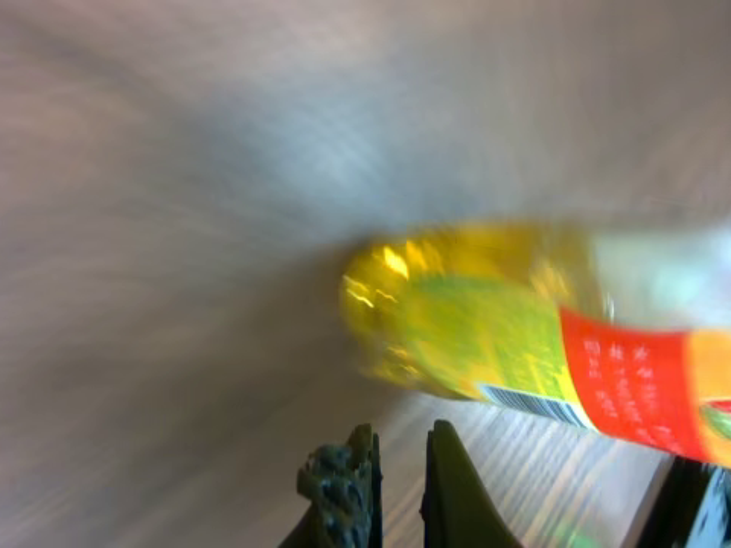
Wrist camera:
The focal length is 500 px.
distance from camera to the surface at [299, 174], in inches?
Around 5.8 in
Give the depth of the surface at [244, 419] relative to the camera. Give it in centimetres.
Around 14.0 cm
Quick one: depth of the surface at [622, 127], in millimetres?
Around 284 mm
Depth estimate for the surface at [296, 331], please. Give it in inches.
Around 5.9 in
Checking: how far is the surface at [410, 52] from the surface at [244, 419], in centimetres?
Around 13.4 cm
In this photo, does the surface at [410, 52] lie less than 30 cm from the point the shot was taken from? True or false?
True
